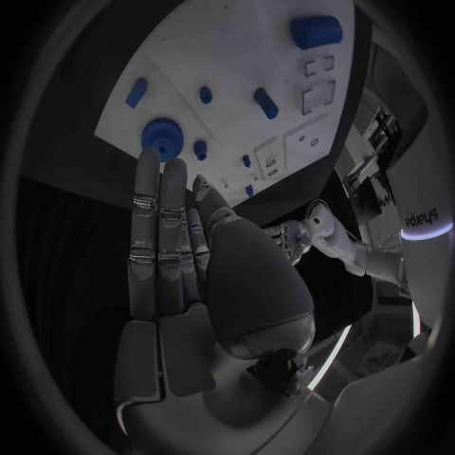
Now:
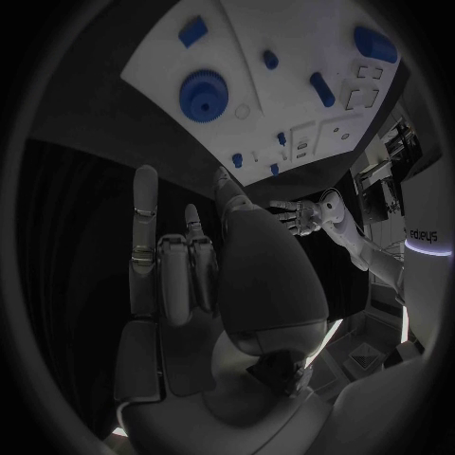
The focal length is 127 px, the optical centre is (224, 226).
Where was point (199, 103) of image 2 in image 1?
[157, 147]
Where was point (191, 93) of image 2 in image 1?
[149, 140]
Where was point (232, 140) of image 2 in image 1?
[199, 172]
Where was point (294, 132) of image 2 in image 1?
[257, 151]
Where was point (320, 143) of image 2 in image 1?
[289, 156]
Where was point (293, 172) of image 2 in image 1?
[271, 190]
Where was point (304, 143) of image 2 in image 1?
[272, 160]
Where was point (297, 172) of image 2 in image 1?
[275, 190]
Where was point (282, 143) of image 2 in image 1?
[248, 165]
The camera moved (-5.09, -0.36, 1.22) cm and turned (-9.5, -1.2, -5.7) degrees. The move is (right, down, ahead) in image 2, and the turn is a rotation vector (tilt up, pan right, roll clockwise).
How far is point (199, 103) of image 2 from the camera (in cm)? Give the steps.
In image 1: (157, 147)
Lens distortion: too large to triangulate
Depth by eye ~ 12.0 cm
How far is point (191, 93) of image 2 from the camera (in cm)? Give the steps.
In image 1: (149, 140)
Lens distortion: too large to triangulate
Depth by eye ~ 11.2 cm
